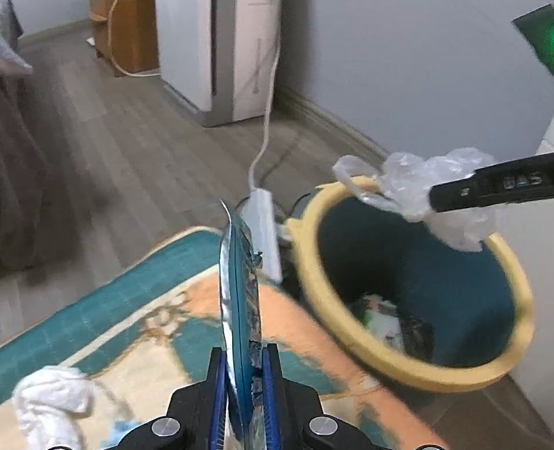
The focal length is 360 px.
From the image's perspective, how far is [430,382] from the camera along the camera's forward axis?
22.2cm

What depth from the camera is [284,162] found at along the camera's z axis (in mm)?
892

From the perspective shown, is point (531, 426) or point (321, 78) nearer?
point (531, 426)

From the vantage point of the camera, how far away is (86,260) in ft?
1.969

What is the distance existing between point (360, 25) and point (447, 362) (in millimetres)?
741

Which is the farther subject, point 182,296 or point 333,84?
point 333,84

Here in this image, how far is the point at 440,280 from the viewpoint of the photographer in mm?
437

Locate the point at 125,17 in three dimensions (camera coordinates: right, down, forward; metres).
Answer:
(-0.575, -0.862, 1.160)

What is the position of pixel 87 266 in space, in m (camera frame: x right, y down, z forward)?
(-0.352, 0.069, 0.591)

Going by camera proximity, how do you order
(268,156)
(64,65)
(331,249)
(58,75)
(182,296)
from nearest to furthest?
(182,296), (331,249), (268,156), (58,75), (64,65)

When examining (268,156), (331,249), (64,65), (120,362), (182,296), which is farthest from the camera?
(64,65)

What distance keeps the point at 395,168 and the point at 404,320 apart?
29.5 centimetres

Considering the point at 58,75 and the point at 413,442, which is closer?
the point at 413,442

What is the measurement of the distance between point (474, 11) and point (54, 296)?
36.82 inches

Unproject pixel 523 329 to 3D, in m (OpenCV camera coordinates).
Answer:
(0.237, 0.089, 0.267)

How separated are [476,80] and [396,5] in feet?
0.794

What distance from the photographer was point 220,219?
0.714m

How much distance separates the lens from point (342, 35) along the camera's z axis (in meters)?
0.806

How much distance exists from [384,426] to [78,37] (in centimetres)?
277.5

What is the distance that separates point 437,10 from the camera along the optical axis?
0.569m

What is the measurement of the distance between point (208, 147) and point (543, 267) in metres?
0.801

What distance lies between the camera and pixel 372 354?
235mm

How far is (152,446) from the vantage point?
0.059m
